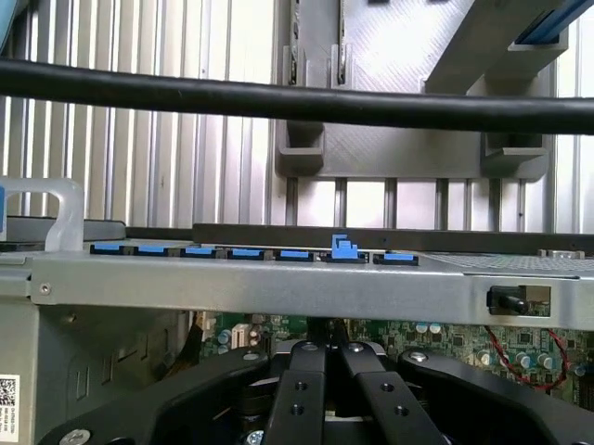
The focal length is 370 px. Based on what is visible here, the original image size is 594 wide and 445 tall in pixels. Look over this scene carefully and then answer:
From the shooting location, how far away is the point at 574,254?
0.810ft

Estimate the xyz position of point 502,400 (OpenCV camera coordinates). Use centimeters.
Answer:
(4.9, 4.1, 8.5)

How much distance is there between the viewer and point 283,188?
29.8cm

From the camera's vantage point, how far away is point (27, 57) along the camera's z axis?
319 millimetres

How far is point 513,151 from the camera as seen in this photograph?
0.240 meters

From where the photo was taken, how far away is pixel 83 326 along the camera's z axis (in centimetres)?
16.4

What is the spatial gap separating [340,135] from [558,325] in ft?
0.683

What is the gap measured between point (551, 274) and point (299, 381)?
0.090 metres

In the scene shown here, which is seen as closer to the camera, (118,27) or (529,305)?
(529,305)

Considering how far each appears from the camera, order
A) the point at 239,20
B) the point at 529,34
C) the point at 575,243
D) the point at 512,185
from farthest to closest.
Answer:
the point at 239,20
the point at 512,185
the point at 575,243
the point at 529,34

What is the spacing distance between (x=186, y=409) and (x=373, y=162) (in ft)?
0.780

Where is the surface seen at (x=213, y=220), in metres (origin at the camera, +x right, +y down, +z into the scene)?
(-0.069, -0.005, 0.303)

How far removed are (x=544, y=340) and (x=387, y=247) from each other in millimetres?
127

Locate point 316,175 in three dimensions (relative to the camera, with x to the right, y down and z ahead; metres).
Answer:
(0.016, -0.041, 0.293)

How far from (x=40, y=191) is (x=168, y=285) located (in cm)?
9.5

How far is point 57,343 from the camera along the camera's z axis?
0.148 m

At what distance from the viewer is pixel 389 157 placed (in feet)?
0.940

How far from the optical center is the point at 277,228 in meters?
0.283

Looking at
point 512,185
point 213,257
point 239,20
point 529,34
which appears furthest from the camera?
point 239,20

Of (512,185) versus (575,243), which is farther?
(512,185)

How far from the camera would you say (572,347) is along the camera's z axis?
25.3cm

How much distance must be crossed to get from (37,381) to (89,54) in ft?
0.934

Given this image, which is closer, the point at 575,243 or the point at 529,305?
the point at 529,305
